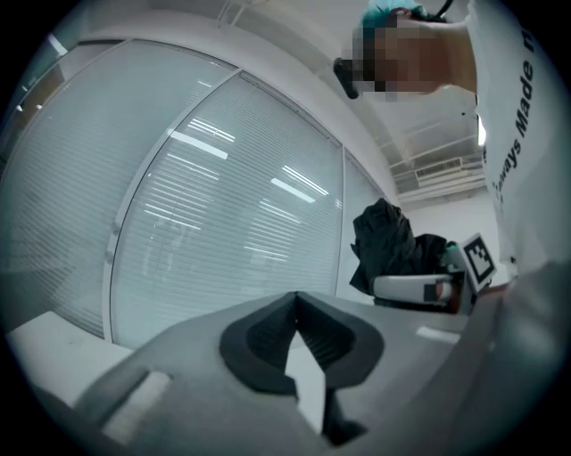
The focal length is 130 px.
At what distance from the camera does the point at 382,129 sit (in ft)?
7.141

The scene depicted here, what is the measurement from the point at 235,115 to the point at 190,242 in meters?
0.832

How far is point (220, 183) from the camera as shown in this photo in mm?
629

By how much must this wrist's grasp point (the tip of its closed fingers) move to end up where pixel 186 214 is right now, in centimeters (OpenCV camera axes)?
(-46.0, -11.1, 41.1)

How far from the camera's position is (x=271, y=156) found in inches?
32.72

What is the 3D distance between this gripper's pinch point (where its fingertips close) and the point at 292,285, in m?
0.758

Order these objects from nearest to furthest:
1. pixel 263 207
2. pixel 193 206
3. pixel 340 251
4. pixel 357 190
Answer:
pixel 193 206 < pixel 263 207 < pixel 340 251 < pixel 357 190

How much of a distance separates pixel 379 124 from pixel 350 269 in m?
3.045

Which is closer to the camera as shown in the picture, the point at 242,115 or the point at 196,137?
the point at 196,137

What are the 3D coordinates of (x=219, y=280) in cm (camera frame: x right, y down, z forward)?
(-31.5, 25.1, 57.2)

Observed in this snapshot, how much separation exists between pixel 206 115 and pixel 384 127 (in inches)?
130.57

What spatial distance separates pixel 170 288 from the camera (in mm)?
439

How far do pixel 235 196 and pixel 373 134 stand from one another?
3439 millimetres

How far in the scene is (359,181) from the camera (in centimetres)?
160.4

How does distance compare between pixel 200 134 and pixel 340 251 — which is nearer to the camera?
pixel 200 134

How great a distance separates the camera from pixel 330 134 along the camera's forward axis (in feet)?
4.345

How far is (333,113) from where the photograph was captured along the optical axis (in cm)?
156.7

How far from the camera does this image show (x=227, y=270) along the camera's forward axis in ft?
1.964

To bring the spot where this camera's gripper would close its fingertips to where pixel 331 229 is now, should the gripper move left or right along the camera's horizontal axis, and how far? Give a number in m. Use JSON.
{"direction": "right", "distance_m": 0.365}

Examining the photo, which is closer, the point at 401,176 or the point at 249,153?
the point at 249,153

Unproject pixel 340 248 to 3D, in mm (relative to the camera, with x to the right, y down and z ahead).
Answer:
(472, 194, 1133)

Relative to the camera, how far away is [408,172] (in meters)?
2.896

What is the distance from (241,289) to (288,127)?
121.5cm

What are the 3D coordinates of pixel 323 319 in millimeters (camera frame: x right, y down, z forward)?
(23, 59, 74)

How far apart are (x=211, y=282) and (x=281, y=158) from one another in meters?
0.861

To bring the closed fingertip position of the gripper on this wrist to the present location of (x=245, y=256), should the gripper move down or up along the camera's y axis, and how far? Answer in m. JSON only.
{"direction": "down", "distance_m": 0.100}

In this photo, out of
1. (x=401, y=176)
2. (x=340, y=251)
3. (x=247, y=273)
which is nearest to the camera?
(x=247, y=273)
